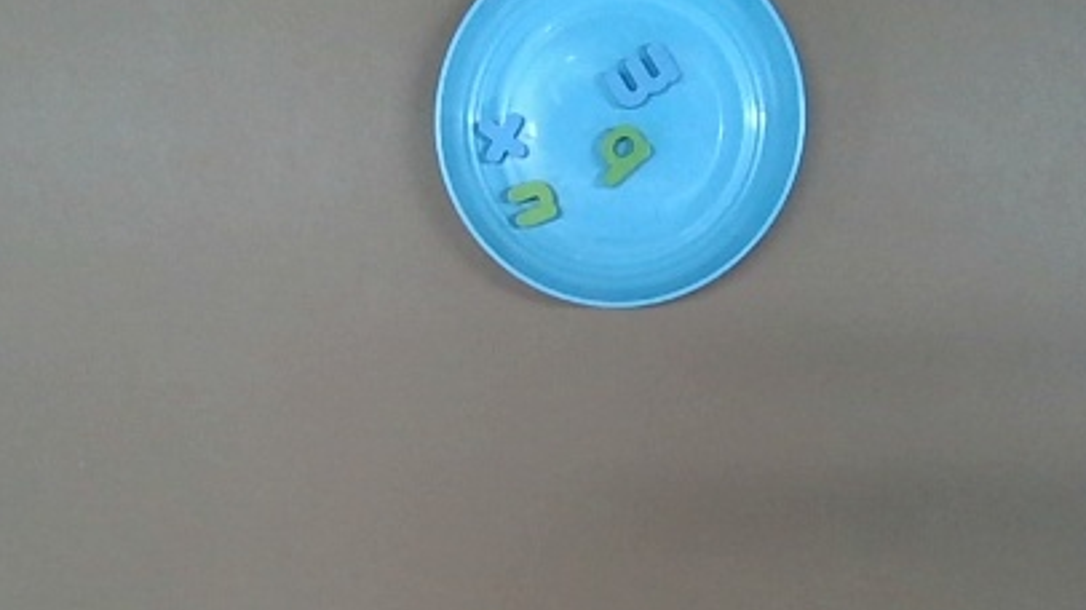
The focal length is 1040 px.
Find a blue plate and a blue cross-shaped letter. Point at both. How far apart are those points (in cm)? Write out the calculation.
Blue plate: pixel (621, 113), depth ≈ 57.4 cm
Blue cross-shaped letter: pixel (501, 143), depth ≈ 57.6 cm
Offset across the image ≈ 6.9 cm
Depth offset = 57.6 − 57.4 = 0.2 cm
Straight-line distance = √(offset across the image² + depth offset²) = √(6.9² + 0.2²) = 6.9 cm
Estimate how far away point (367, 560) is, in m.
0.631
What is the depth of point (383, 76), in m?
0.579
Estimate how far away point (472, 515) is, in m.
0.624
